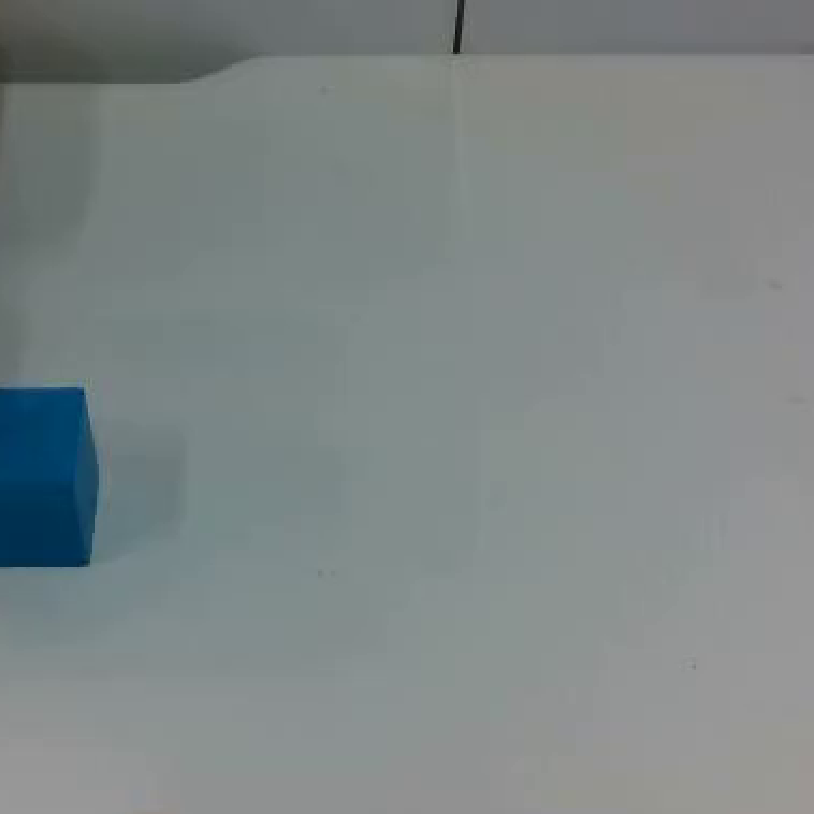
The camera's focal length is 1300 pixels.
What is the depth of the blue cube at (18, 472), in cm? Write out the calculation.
Physical size ≈ 6.8 cm
Opposite edges: (18, 387), (18, 565)
Apparent size = 565 − 387 = 178 px
Depth = focal length × physical size ÷ apparent size = 1300 × 6.8 ÷ 178 = 49.7 cm
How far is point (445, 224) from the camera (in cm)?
63.4
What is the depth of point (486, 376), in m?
0.565
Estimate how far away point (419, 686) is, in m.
0.463
